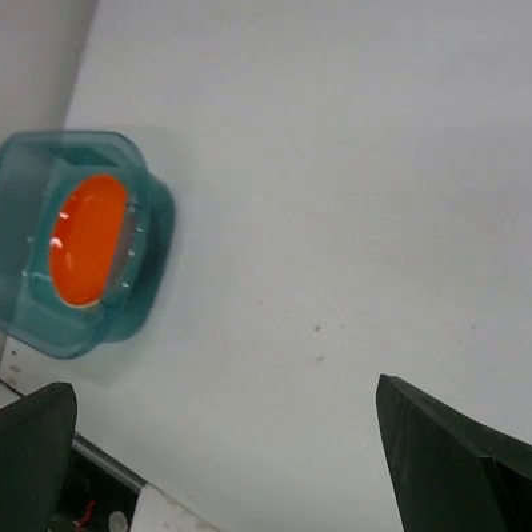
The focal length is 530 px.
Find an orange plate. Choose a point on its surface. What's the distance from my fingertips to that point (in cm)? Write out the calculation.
Where the fingertips would meet: pixel (225, 390), depth ≈ 14.9 cm
Orange plate: pixel (86, 235), depth ≈ 61.8 cm
Ahead = object depth - fingertip depth = 61.8 - 14.9 = 46.9 cm
Right of the fingertips ≈ -18.0 cm
Down from the fingertips ≈ -12.2 cm
Straight-line distance = sqrt(ahead^2 + right^2 + down^2) = sqrt(46.9^2 + (-18.0)^2 + (-12.2)^2) = 51.7 cm
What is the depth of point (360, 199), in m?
0.443
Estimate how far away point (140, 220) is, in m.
0.515
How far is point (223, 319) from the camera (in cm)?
52.3
